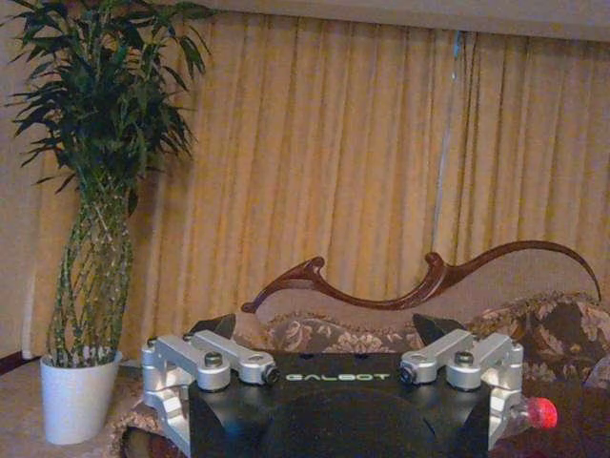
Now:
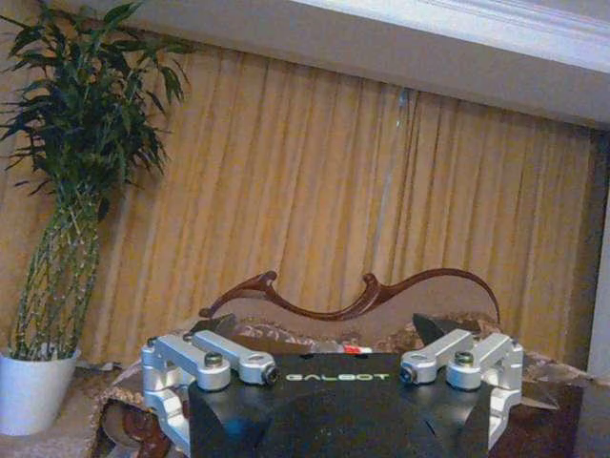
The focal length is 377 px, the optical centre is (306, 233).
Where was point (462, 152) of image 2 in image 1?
[535, 100]
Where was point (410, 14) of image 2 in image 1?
out of view
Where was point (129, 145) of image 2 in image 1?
[151, 129]
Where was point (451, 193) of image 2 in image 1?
[524, 151]
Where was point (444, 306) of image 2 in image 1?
[529, 287]
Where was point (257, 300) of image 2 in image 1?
[304, 290]
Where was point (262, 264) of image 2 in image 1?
[308, 250]
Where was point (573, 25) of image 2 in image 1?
out of view
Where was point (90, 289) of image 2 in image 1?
[124, 288]
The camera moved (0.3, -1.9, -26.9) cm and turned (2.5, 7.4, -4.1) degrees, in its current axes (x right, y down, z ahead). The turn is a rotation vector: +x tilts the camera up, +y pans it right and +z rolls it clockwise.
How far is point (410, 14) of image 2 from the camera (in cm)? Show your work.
Same point in image 1: out of view, so can't triangulate
Depth by eye ≈ 191.1 cm
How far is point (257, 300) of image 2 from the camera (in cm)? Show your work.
Same point in image 1: (304, 290)
Lens distortion: small
With the camera's turn undone = (304, 290) rotated by (-2.5, -7.4, 4.1) degrees = (250, 306)
Disparity in x = 250 − 257 = -7 px, too small to triangulate
Depth by eye ≈ 201.0 cm
